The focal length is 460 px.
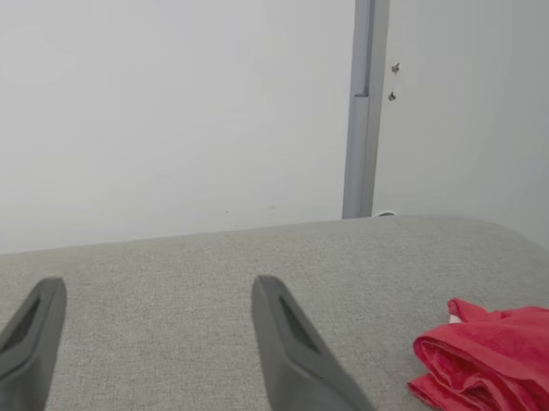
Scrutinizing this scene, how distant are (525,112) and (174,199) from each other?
0.495 metres

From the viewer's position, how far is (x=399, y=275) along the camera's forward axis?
15.98 inches

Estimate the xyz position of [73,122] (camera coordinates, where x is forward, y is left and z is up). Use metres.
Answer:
(0.568, 0.263, 0.113)

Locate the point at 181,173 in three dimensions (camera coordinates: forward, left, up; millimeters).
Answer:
(635, 129, 45)

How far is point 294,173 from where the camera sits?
67.7 centimetres

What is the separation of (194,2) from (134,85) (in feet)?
0.408

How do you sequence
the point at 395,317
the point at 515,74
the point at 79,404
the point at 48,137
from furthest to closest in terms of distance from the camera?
the point at 515,74 > the point at 48,137 > the point at 395,317 > the point at 79,404

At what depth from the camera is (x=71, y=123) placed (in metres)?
0.567

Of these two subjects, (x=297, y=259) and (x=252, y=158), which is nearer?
(x=297, y=259)

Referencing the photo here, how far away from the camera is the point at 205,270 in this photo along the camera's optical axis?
40.1cm

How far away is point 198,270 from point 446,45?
46.0 centimetres

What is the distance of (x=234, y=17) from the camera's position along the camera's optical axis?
570 millimetres

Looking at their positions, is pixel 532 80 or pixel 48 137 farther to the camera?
pixel 532 80

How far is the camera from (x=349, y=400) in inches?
2.94

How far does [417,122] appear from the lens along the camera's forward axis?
0.693 m

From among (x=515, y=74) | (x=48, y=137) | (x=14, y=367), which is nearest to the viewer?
(x=14, y=367)

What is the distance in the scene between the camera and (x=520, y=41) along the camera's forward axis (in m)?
0.680

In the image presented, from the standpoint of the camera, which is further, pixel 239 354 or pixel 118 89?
pixel 118 89

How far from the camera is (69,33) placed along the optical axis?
0.522 m

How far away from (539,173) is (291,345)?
78.9 cm

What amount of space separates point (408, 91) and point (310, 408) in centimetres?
64.3

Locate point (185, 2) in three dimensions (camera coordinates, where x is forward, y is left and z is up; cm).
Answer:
(54.7, 10.6, 24.8)

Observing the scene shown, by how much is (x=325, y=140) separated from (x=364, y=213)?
0.132 metres
